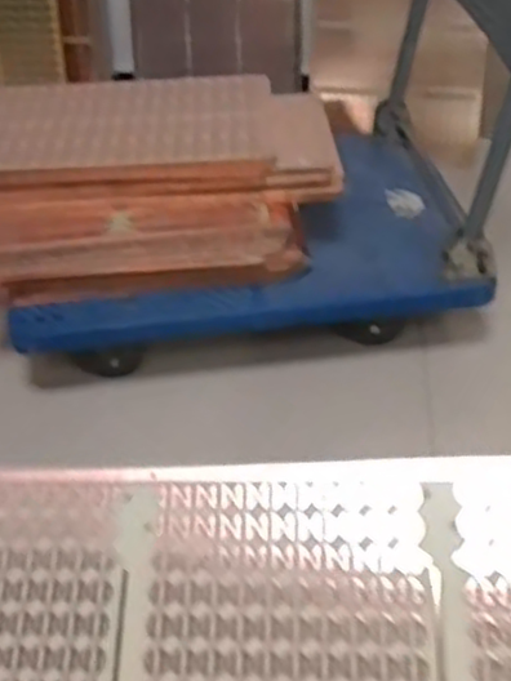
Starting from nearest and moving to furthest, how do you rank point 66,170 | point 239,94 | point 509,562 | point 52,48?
point 509,562
point 66,170
point 239,94
point 52,48

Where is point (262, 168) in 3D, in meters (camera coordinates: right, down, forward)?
(0.009, -0.231, 1.133)

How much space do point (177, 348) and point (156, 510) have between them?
93.6 cm

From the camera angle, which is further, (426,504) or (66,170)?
(66,170)

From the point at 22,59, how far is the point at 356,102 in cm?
68.6

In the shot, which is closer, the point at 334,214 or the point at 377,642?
the point at 377,642

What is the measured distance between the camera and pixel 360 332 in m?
1.256

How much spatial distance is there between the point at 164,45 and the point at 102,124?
2.053 feet

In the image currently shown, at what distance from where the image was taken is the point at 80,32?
1.729m

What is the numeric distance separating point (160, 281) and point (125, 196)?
12.5 centimetres

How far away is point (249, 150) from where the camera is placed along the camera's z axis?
3.706ft

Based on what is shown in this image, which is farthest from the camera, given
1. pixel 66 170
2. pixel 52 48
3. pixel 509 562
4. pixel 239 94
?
pixel 52 48

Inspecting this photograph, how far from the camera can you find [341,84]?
5.782ft

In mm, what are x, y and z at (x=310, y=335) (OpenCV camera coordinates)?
(80, -9, 1262)

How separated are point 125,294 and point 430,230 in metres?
0.474

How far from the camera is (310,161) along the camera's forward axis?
44.50 inches

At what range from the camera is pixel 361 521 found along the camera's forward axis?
320mm

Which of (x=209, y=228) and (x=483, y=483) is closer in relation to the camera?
(x=483, y=483)

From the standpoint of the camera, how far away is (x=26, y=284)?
1.137 metres

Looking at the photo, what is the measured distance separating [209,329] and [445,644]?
0.922 meters

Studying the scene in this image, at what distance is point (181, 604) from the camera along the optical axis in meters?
0.320

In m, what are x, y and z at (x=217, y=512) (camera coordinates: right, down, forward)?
(-0.014, 0.064, 0.329)

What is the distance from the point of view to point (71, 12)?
168.1cm
